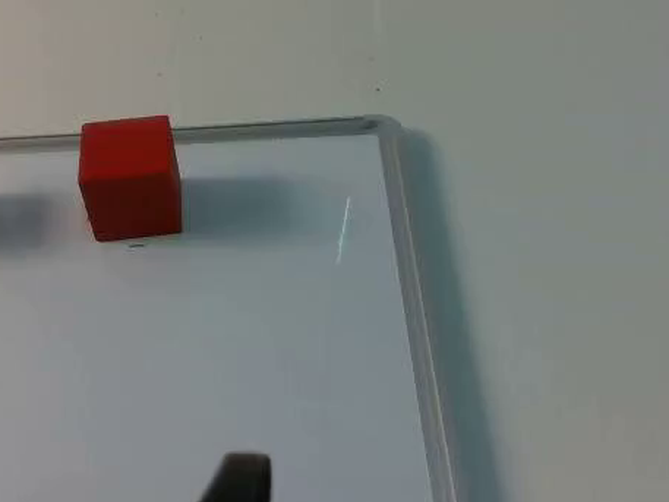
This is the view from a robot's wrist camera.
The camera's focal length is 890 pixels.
Query: Are the camera and pixel (243, 349) separated by more than 58 cm? (yes/no)
Result: No
Query: Estimate the real-world distance between pixel (663, 176) and pixel (391, 312).
Result: 19.7 cm
Query: Tell me the distance from the viewpoint to pixel (376, 259).
Result: 49.9 cm
